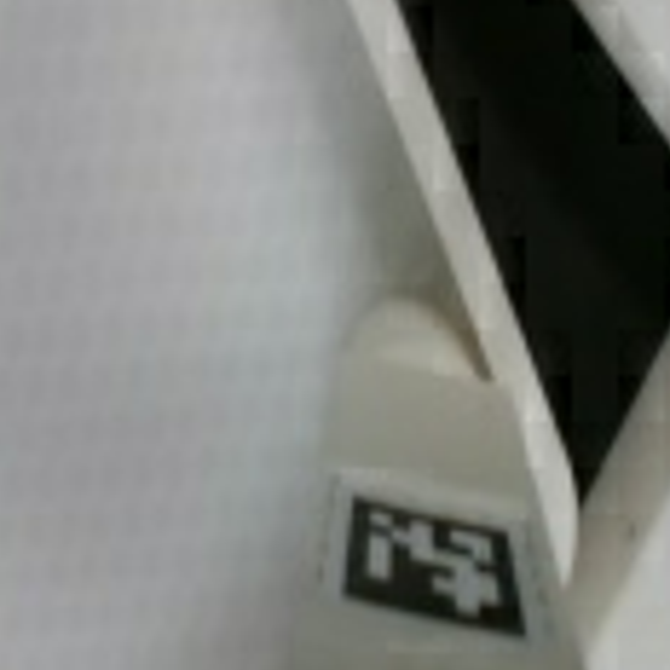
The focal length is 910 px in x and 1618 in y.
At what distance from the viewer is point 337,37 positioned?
182 millimetres

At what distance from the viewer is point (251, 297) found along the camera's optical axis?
188mm

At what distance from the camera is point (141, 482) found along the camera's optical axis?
194 mm

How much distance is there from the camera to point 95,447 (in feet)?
0.63

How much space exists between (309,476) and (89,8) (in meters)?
0.07

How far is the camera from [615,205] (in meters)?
0.19

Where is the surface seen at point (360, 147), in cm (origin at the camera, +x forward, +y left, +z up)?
(18.4, -0.5, 2.1)

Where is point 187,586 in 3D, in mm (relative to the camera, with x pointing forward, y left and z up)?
(196, 31, -30)

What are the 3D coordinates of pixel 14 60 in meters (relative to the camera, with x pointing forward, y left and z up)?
(0.185, 0.062, 0.030)

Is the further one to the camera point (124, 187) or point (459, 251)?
point (124, 187)

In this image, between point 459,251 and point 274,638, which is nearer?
point 459,251

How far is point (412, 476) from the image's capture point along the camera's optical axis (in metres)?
0.13

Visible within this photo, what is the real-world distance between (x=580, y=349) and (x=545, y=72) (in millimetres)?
33

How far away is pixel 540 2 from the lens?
0.601 feet

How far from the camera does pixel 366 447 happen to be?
133mm

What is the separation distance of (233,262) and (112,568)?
46mm

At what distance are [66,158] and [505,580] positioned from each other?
11.3cm

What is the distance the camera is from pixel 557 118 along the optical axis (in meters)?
0.19

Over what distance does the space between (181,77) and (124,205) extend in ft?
0.06

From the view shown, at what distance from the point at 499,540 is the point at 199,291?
0.295 feet
